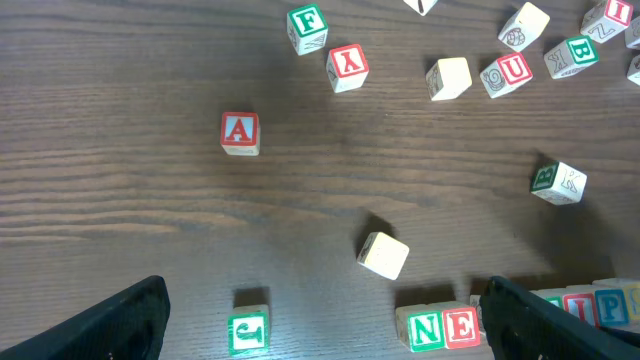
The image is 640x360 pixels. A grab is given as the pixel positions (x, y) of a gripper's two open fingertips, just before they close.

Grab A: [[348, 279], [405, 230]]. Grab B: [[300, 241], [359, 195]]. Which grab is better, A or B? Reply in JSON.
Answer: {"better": "A", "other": "misses"}

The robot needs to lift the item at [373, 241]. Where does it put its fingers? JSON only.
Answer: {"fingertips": [[352, 240], [404, 268]]}

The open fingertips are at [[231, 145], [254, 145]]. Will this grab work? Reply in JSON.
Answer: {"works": false, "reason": "too_narrow"}

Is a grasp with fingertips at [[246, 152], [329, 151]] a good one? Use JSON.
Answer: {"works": false, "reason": "finger_hits_object"}

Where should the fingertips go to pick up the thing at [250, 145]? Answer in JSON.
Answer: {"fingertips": [[213, 138], [272, 139]]}

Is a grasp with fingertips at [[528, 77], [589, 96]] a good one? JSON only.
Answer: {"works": false, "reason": "slips"}

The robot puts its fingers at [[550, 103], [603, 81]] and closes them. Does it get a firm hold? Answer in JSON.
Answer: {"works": false, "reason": "misses"}

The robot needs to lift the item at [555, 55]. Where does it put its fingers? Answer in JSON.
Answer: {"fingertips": [[537, 40], [588, 85]]}

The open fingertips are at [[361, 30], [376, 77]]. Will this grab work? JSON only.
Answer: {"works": false, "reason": "misses"}

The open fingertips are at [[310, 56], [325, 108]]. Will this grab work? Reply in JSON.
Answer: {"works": false, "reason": "slips"}

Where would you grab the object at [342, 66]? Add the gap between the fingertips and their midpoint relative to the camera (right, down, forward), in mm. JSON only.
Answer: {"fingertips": [[314, 72], [372, 77]], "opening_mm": 58, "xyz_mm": [22, -105, 322]}

